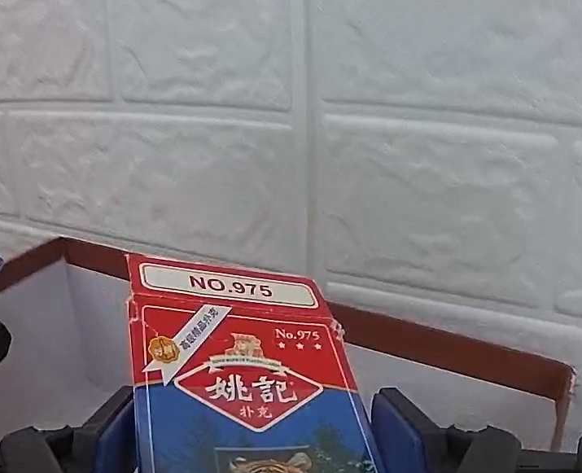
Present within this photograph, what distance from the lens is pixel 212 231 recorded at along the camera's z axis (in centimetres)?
29.0

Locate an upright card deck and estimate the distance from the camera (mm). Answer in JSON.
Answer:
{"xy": [255, 409], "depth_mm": 124}

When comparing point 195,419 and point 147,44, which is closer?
point 195,419

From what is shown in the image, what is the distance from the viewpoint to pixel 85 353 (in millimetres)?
355

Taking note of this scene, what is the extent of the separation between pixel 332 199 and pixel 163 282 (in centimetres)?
12.4

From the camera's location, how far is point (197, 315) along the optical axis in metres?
0.139

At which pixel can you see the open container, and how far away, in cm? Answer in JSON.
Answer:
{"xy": [457, 352], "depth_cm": 23.8}

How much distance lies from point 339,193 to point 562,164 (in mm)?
91

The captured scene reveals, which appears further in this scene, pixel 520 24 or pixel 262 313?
pixel 520 24

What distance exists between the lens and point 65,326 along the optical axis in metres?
0.342

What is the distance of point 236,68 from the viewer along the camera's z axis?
9.92 inches

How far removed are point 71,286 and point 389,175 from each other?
201mm

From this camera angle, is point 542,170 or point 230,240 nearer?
point 542,170

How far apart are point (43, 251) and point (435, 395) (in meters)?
0.223

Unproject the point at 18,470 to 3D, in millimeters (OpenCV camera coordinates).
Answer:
(-39, 33, 76)

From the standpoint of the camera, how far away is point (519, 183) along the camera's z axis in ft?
0.710

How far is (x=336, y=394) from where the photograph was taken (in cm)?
13.3

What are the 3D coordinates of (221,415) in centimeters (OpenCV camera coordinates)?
(-1.4, 3.7, 12.1)

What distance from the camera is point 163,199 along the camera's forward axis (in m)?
0.297
